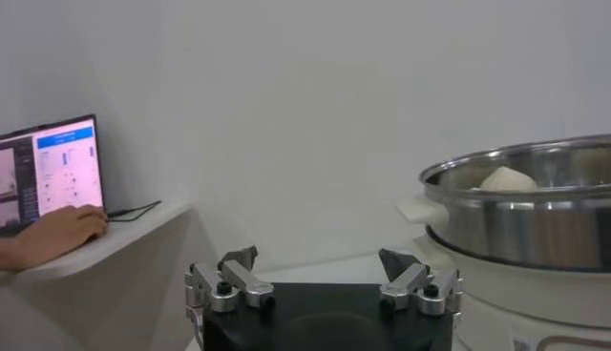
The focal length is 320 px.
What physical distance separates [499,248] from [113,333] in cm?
97.5

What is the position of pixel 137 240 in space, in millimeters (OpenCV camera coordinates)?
(-428, 162, 790)

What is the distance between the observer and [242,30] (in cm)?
68.2

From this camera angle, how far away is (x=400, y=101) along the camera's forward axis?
67.4 centimetres

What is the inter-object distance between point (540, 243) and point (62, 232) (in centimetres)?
64.2

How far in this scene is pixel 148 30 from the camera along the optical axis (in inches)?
27.69

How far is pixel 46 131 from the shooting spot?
738 millimetres

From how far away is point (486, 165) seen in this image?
484mm

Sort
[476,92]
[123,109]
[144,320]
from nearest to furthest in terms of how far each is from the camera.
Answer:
[476,92]
[123,109]
[144,320]

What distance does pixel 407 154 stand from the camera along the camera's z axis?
0.692m

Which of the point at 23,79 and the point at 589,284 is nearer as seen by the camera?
the point at 589,284

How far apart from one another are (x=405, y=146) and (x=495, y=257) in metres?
0.410

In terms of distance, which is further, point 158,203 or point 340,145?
point 158,203

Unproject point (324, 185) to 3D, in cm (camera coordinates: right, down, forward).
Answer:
(3.9, 2.0, 72.3)

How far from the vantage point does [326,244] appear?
2.448ft

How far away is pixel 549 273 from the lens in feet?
0.900

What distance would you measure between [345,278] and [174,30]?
0.659 m

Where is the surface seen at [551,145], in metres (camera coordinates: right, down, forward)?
(0.367, -0.047, 0.466)

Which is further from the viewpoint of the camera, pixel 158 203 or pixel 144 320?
pixel 144 320

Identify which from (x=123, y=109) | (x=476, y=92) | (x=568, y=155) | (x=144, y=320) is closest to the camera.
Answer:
(x=568, y=155)

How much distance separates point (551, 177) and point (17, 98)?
1.136 meters

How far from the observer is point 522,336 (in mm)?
310

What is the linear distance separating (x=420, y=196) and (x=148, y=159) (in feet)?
2.095
